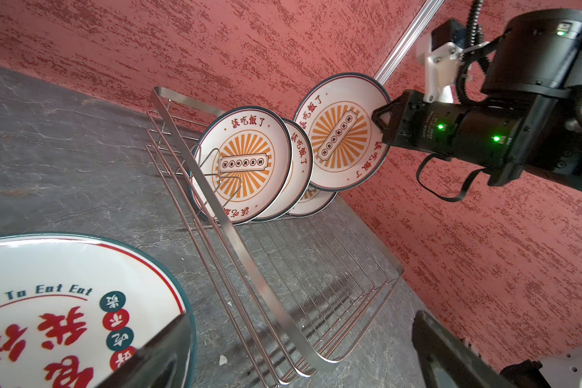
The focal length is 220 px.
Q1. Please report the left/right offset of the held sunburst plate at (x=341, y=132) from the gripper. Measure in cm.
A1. Right 8 centimeters

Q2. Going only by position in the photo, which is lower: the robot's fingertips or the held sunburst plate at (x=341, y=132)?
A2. The robot's fingertips

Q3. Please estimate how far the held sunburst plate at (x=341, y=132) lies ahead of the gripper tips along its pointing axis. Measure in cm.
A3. 35 centimeters

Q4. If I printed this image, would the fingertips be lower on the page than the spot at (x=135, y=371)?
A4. No

